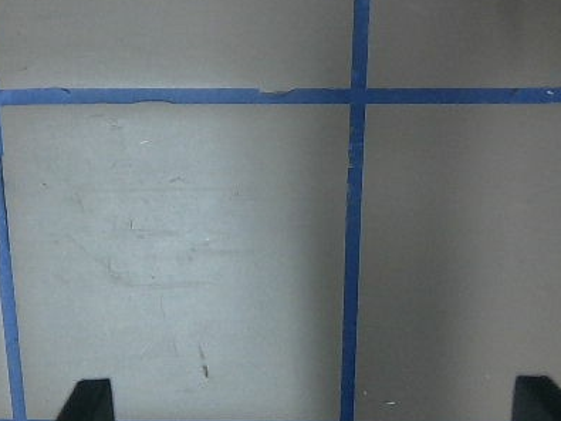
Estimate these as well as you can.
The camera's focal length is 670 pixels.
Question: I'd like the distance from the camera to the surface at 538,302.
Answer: 46.0 centimetres

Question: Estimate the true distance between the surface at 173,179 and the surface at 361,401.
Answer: 20.7 centimetres

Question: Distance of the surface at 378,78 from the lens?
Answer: 42.9 centimetres

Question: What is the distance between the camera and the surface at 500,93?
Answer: 43.1 centimetres

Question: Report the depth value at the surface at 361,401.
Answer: 47.5 centimetres

